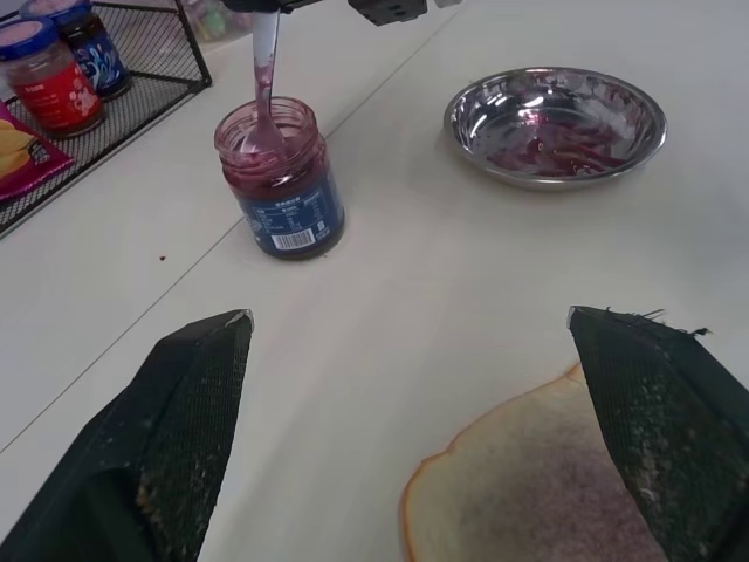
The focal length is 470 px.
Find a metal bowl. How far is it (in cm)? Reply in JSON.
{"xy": [555, 121], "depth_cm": 33.0}
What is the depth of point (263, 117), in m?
0.231
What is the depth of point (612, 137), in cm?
31.2
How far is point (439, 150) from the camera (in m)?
0.336
